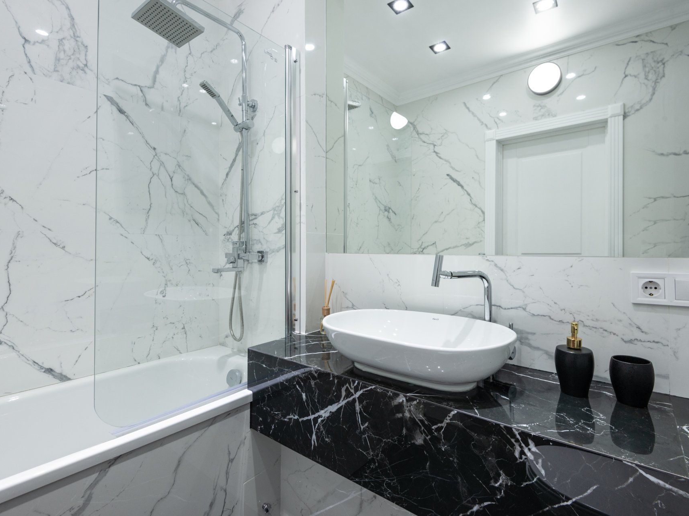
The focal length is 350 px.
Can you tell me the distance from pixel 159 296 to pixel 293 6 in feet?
4.84

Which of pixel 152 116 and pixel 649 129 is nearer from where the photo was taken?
pixel 649 129

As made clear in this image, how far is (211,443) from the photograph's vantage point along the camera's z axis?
1.29m

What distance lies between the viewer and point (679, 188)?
1.00 metres

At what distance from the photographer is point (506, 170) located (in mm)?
1288

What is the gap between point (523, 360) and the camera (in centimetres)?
121

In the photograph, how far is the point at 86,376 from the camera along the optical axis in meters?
1.65

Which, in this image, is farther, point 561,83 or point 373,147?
point 373,147

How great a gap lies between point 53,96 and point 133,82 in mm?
648

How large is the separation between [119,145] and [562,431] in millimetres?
1585

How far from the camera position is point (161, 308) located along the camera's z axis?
131 centimetres

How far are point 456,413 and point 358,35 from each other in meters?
1.65

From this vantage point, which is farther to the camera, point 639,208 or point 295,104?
point 295,104

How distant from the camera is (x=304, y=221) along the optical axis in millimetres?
1677

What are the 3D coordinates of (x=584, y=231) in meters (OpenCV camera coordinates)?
(0.76, -0.08, 1.14)

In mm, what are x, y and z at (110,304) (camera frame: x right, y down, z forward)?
(-811, 161, 1180)

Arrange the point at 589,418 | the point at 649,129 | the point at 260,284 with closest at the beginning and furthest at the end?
the point at 589,418
the point at 649,129
the point at 260,284

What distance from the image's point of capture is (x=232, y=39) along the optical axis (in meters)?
1.53

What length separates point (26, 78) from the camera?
1487mm

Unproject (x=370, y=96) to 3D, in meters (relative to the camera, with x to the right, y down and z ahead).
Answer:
(0.13, -0.78, 1.69)

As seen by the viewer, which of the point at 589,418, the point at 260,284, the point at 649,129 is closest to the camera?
the point at 589,418

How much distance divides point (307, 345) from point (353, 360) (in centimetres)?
43

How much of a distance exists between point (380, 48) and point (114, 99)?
3.69 ft
